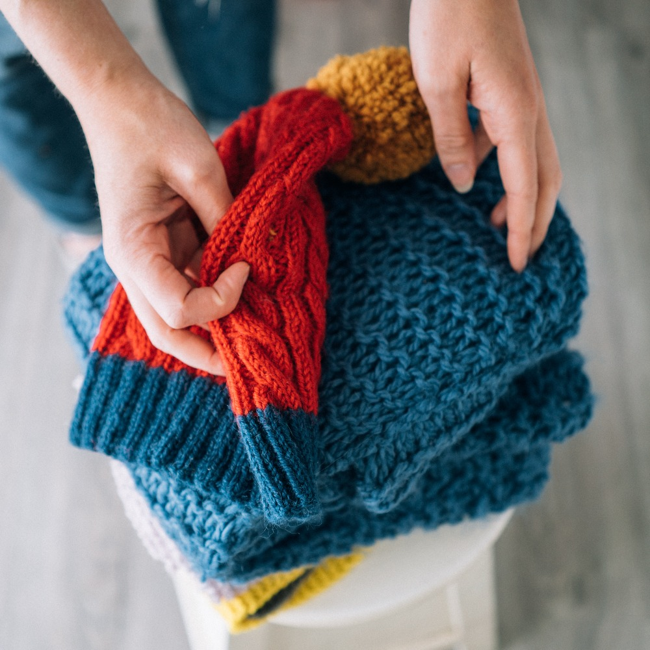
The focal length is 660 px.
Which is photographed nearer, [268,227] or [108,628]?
[268,227]

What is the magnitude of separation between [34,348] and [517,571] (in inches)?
36.6

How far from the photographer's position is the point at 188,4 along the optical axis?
101cm

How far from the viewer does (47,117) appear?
87 centimetres

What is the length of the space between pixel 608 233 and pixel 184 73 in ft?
2.82

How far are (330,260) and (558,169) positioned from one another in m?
0.22

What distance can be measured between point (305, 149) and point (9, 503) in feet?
2.88

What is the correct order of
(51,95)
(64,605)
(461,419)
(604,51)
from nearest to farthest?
(461,419) → (51,95) → (64,605) → (604,51)

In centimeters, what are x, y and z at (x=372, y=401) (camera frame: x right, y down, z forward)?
(4, 6, 53)

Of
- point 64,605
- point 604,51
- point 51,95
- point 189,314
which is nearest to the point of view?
point 189,314

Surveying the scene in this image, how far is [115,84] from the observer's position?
0.51 metres

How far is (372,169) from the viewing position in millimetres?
597

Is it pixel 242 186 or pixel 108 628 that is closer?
pixel 242 186

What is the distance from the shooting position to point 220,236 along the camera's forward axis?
49 cm

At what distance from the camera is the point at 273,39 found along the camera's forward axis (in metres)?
1.14

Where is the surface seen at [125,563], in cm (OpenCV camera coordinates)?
(-32, 38, 105)

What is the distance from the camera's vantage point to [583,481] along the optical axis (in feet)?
3.61

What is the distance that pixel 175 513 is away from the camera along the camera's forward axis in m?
0.53

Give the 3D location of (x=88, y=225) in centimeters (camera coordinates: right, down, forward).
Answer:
(-38, -16, 105)

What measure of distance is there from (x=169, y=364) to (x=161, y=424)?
0.05 metres

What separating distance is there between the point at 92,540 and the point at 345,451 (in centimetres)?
71

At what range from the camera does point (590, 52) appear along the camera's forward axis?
61.0 inches

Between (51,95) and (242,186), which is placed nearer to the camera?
(242,186)
